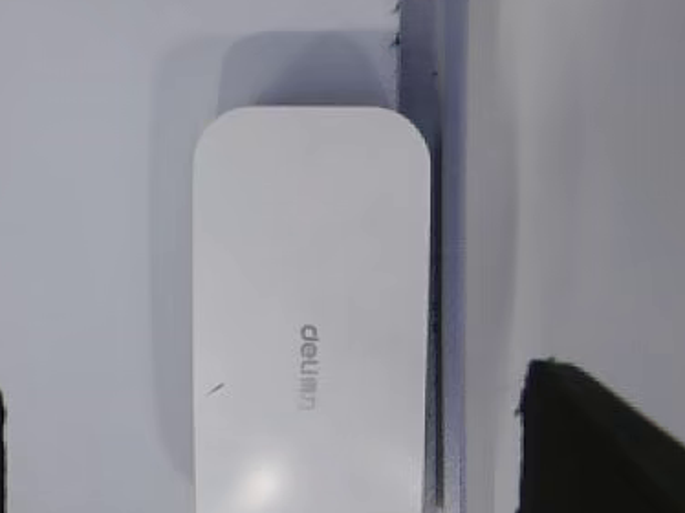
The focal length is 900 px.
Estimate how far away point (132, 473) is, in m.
0.290
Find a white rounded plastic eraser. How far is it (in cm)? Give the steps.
Location: (308, 193)
Edges: (195, 349), (425, 349)
Size in pixels = 425 - 195 = 230 px
True size ≈ 6.5 cm
Distance = focal length · true size / size in pixels = 900 · 6.5 / 230 = 25.4 cm
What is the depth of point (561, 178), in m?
0.274
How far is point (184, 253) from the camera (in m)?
0.279
